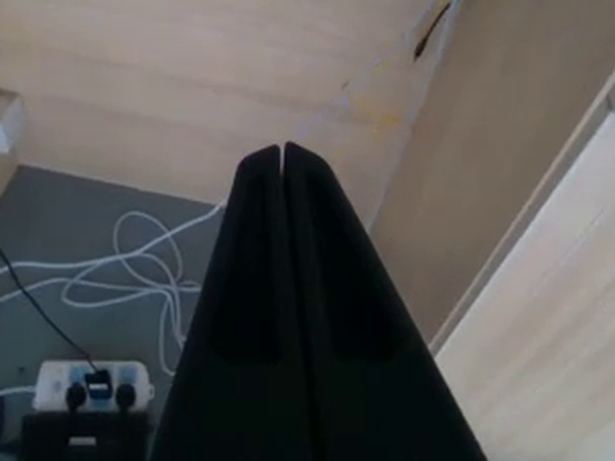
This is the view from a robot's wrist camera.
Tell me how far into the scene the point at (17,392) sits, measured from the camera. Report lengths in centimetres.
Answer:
approx. 105.6 centimetres
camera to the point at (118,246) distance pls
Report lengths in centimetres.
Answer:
approx. 122.8 centimetres
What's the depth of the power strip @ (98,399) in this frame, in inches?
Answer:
approx. 41.3 inches
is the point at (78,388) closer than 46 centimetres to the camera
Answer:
no
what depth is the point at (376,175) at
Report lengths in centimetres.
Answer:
approx. 121.5 centimetres
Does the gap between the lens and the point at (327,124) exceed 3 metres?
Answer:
no
